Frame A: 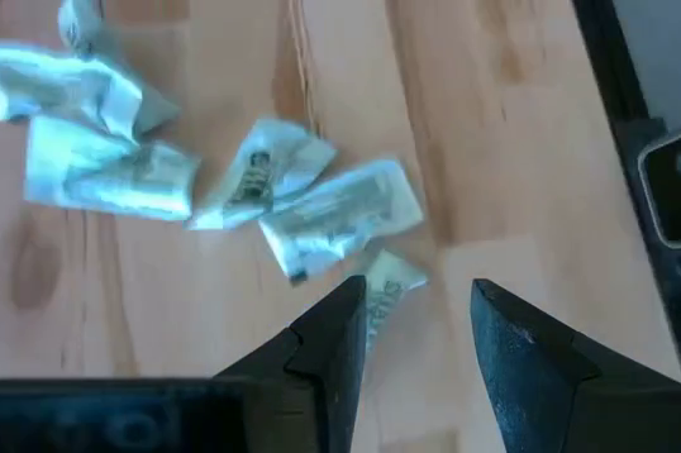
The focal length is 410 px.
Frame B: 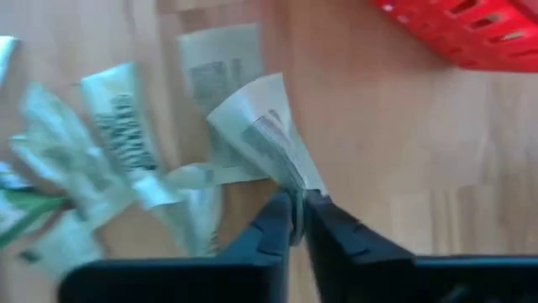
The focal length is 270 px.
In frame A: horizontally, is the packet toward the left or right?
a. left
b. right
a
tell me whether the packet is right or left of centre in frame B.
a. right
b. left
b
